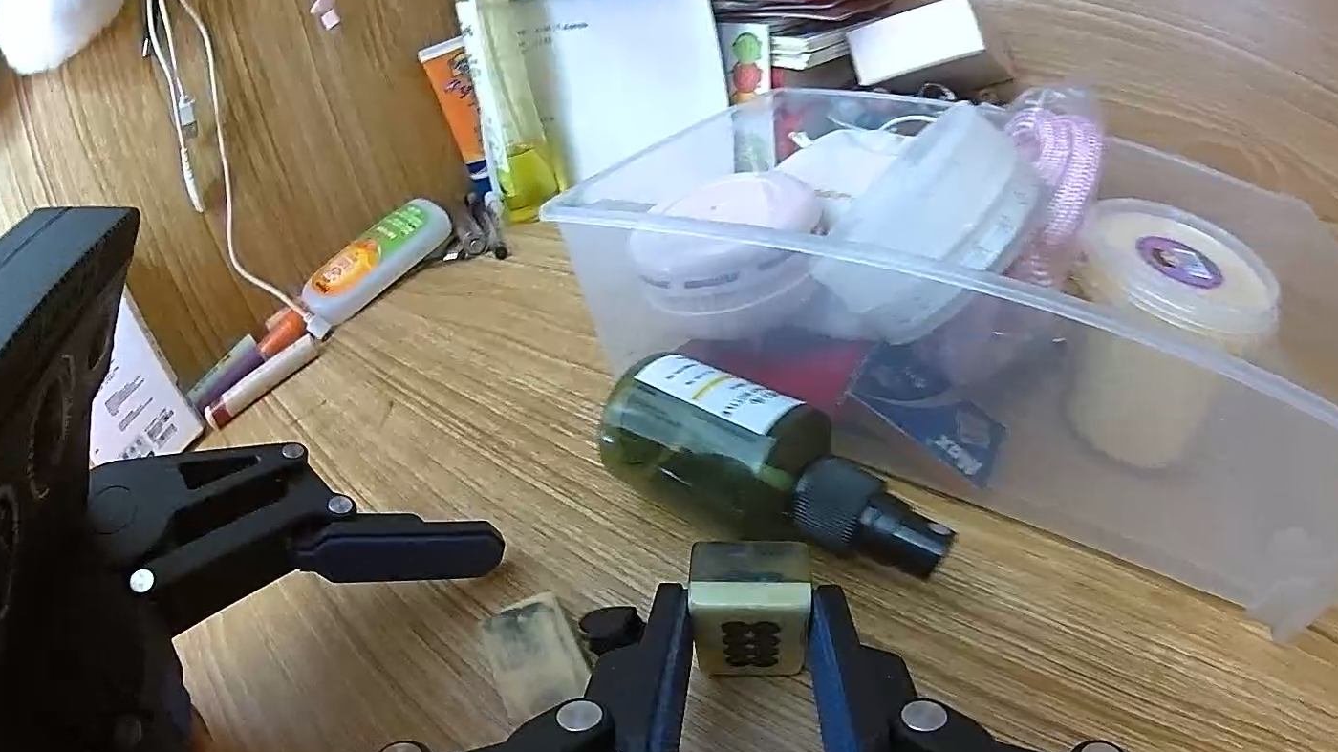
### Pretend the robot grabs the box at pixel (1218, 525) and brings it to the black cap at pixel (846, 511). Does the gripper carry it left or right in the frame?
Left

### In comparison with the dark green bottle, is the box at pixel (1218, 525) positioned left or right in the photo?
Right

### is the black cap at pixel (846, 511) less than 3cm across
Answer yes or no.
Yes

